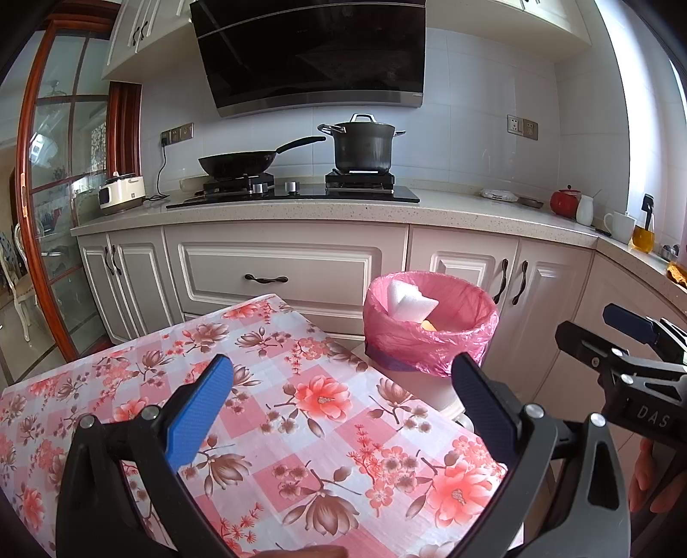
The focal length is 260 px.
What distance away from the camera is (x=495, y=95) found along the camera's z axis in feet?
2.639

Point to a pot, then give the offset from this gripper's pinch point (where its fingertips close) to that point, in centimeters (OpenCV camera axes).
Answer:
[365,146], offset (7.1, -44.0, 58.3)

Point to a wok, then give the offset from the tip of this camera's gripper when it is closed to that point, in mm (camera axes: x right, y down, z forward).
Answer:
(241, 163), offset (-339, -435, 652)

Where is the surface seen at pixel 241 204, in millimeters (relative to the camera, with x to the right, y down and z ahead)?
(-251, -195, 610)

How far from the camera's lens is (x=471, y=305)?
1.605 ft

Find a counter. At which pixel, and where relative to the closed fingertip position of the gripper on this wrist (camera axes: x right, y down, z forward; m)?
[430,210], offset (0.191, -0.190, 0.407)

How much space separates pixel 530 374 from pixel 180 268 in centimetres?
123.8

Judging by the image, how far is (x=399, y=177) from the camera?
3.444 feet

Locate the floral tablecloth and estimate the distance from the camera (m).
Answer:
(301, 429), 0.283 m

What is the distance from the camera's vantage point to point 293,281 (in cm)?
69.7

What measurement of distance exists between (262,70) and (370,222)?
824 millimetres

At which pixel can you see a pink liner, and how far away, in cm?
[430, 339], 34.4 cm

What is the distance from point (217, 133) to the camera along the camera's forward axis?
1.062 meters

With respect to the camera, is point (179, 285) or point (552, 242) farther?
point (179, 285)

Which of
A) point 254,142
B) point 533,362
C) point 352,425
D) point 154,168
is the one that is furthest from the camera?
point 154,168

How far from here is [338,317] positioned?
0.722 metres

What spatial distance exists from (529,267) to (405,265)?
346 millimetres

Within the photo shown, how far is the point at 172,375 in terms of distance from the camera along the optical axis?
34.1cm

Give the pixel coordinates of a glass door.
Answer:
(52, 215)

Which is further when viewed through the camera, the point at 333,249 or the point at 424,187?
the point at 424,187

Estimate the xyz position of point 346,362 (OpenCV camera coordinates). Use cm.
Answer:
(0.7, 12.4, 39.9)

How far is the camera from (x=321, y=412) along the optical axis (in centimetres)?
31.0

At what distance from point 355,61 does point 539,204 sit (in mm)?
943
